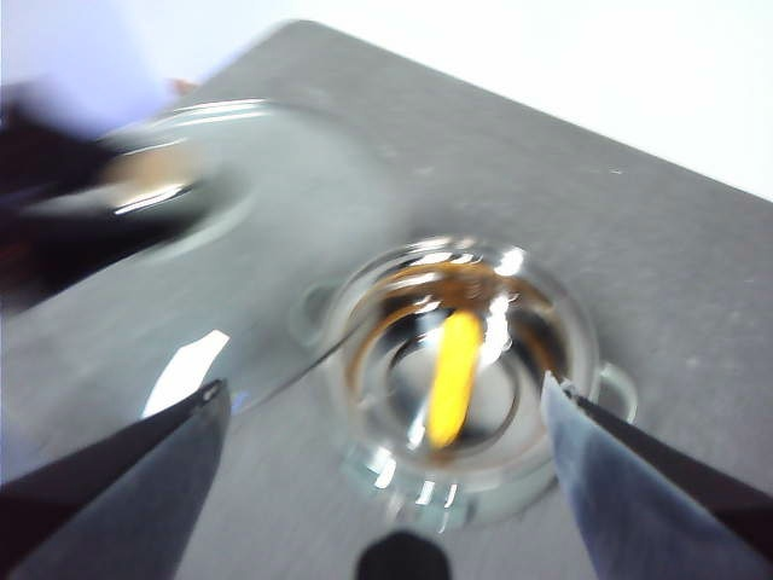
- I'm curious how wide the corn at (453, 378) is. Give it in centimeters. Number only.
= 3.9
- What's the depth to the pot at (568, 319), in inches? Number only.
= 18.5
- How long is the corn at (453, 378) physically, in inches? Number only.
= 5.4
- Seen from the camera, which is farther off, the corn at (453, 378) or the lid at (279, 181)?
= lid
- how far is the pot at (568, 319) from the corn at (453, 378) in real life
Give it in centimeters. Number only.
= 11.4
